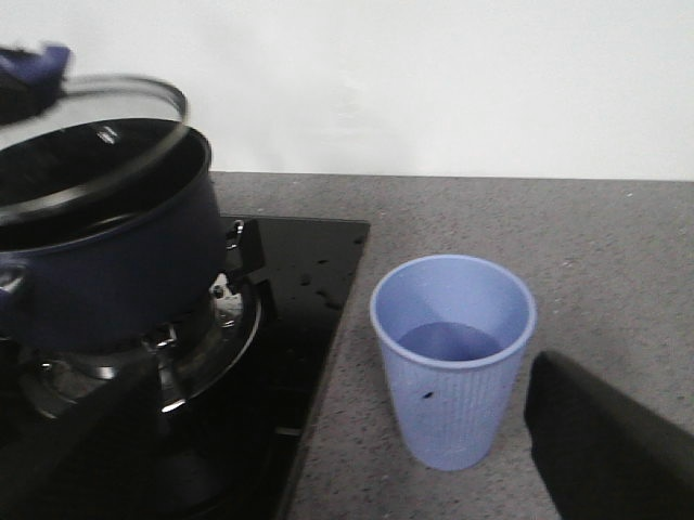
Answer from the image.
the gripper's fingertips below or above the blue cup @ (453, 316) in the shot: below
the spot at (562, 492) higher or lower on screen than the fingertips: lower
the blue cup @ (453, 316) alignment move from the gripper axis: right by 64 mm and down by 80 mm
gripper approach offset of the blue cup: 187 mm
